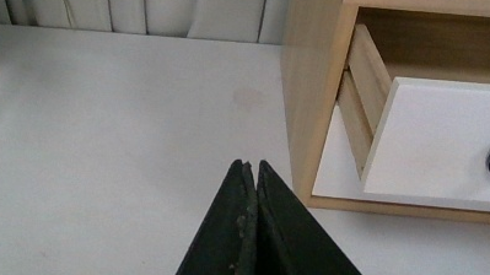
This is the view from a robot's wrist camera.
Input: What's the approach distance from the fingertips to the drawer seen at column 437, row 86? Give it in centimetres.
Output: 13.8 cm
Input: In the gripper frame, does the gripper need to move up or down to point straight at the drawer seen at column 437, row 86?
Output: down
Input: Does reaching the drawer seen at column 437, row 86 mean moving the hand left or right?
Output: right
